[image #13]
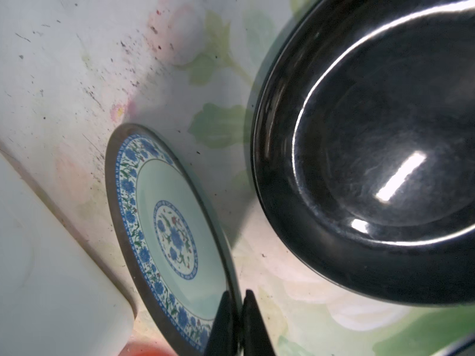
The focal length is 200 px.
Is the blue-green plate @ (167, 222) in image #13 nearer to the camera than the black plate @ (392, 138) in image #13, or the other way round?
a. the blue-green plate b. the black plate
b
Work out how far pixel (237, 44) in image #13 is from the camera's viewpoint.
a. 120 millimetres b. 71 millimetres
a
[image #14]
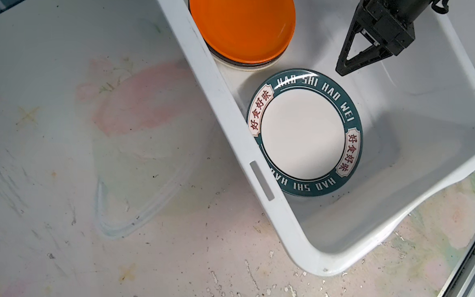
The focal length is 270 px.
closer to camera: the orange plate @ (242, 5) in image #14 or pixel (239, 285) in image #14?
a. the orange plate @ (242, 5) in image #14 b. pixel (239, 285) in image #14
b
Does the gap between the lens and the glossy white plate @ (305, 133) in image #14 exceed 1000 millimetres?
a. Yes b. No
b
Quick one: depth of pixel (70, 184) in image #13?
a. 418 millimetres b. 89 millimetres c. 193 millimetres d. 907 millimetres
c
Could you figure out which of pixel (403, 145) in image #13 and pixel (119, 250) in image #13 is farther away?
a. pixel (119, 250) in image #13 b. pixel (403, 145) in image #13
a
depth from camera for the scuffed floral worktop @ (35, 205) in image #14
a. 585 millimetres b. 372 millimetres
b
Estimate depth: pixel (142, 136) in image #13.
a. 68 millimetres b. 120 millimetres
b
